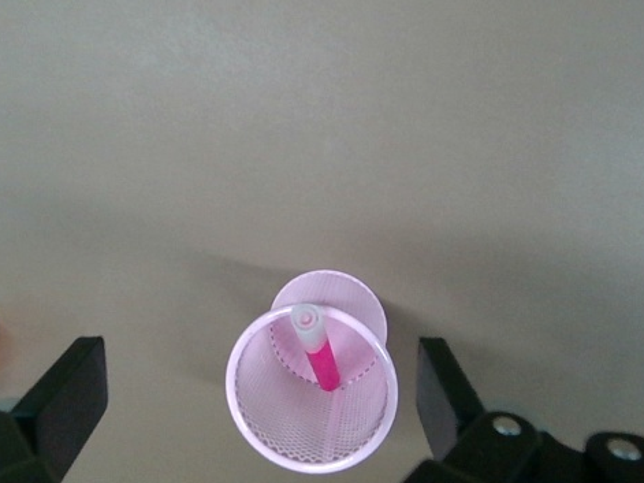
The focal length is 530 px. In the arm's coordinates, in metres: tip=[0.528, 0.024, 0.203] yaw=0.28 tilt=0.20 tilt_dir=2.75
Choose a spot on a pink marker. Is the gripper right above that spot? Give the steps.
Pink marker: at (308, 320)
Spot straight below the gripper: (308, 301)
Error right in the image ≈ 0.001 m
Error up in the image ≈ -0.009 m
Image right, in the arm's axes = (cos(yaw), sin(yaw)) = (cos(0.28), sin(0.28)) = (0.961, 0.276)
Image up, in the arm's axes = (-sin(yaw), cos(yaw)) = (-0.276, 0.961)
Move = error right × image right + error up × image up = 0.001 × (0.961, 0.276) + (-0.009) × (-0.276, 0.961) = (0.003, -0.008) m
Goal = tip + move = (0.528, 0.024) + (0.003, -0.008) = (0.531, 0.016) m
Length of the move = √(0.003² + (-0.008)²) = 0.009 m
Lined up (within 0.02 m)? 0.009 < 0.02, so yes
